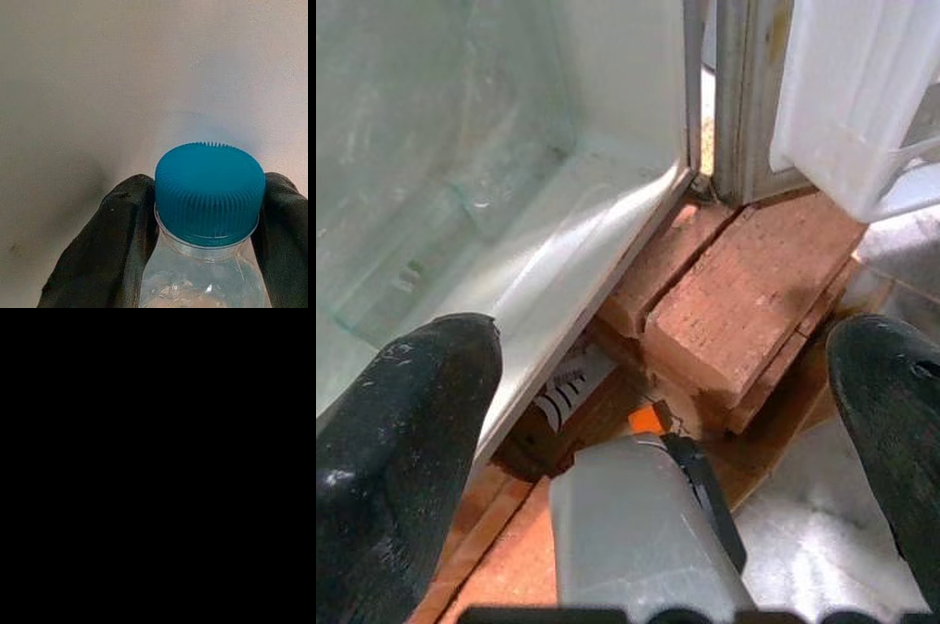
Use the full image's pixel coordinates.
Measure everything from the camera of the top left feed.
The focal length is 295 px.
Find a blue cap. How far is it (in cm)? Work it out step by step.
Pixel: (210, 192)
Endpoints: (155, 194), (264, 194)
Size in pixels = 264 - 155 = 109 px
Physical size ≈ 3.0 cm
Depth = focal length · physical size / size in pixels = 295 · 3.0 / 109 = 8.1 cm
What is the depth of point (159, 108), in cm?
9.4
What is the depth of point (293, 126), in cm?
10.2
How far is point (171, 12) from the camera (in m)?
0.08
